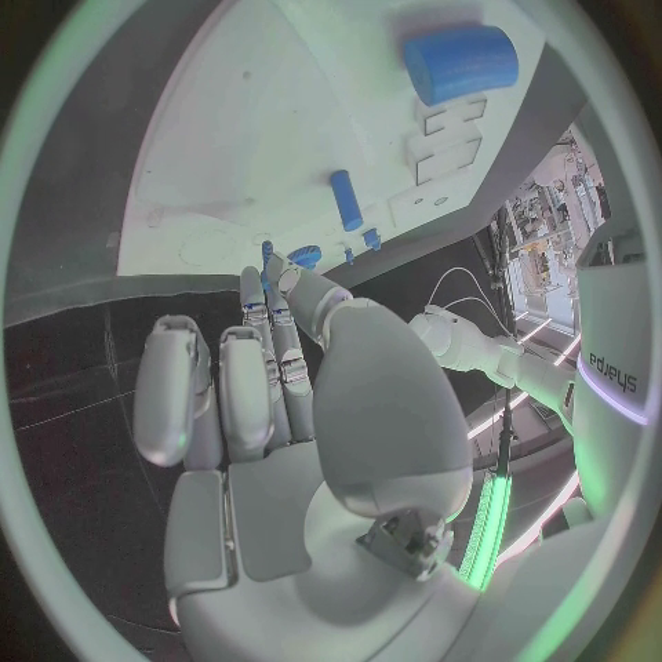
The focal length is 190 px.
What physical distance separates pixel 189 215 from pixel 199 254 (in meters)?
0.064

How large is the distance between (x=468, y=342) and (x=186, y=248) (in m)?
0.519

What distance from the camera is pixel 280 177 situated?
129 mm

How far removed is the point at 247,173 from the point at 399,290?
29.52 inches

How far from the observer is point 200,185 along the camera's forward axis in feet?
0.334

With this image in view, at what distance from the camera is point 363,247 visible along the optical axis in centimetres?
36.4

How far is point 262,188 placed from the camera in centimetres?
13.3

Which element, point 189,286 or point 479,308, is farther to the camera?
point 479,308

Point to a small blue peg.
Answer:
(265,254)

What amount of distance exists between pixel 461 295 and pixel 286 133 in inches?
32.15

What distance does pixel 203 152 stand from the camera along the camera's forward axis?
0.081m

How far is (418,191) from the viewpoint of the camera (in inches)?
7.71

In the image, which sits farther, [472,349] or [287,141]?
[472,349]

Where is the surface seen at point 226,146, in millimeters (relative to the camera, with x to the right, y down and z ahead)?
(-61, -93, 86)

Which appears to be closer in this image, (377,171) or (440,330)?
(377,171)

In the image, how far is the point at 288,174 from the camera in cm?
12.9

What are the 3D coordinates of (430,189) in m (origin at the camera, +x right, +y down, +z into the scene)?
(0.141, -0.149, 0.195)

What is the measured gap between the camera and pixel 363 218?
9.36 inches
